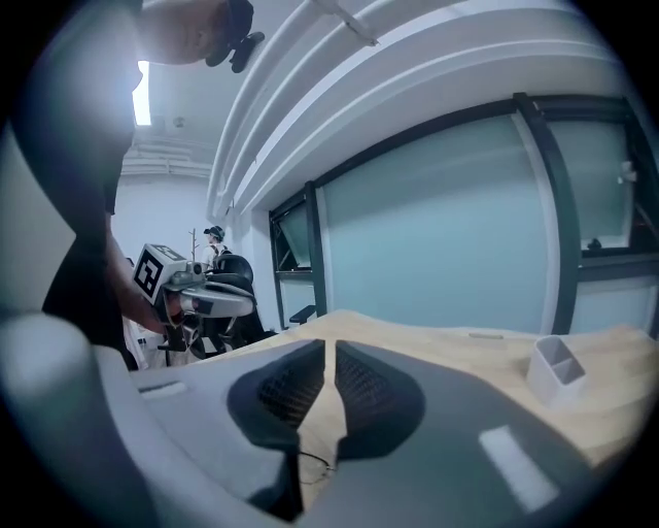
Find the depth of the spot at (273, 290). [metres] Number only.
2.111
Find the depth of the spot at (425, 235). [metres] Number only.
0.864
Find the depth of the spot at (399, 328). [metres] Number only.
0.571
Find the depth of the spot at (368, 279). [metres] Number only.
1.192
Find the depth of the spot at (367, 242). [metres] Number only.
1.167
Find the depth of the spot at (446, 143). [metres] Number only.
0.678
